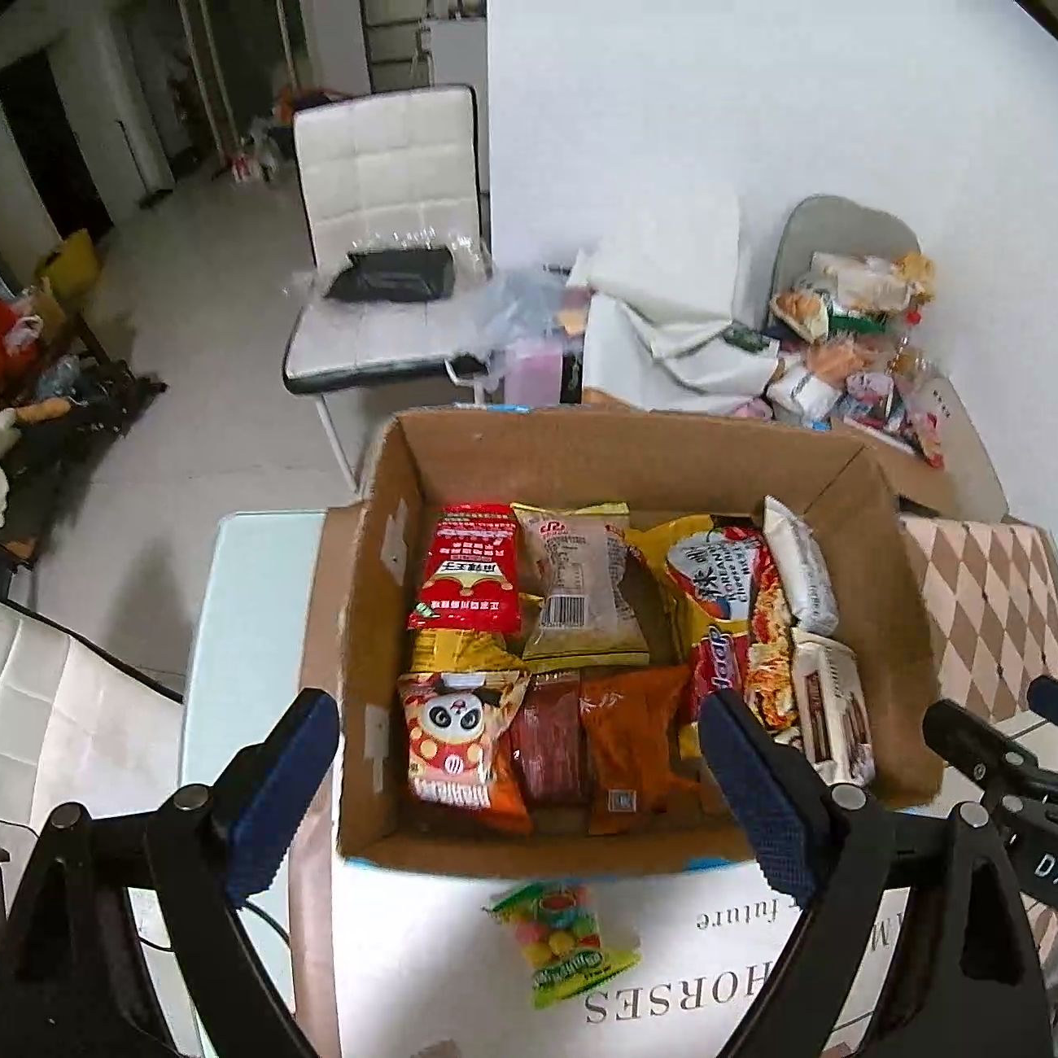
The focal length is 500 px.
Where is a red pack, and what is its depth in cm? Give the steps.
Location: (469, 574)
Endpoints: (424, 565), (516, 569)
Span in the image = √((516 − 424)² + (569 − 565)²) = 92 px
Physical span ≈ 5.4 cm
Depth = focal length × physical span ÷ span in the image = 500 × 5.4 ÷ 92 = 29.3 cm
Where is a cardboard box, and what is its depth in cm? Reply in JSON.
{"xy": [668, 465], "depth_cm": 31.9}
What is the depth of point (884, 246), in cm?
65.5
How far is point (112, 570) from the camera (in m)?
1.08
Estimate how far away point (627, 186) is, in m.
0.71
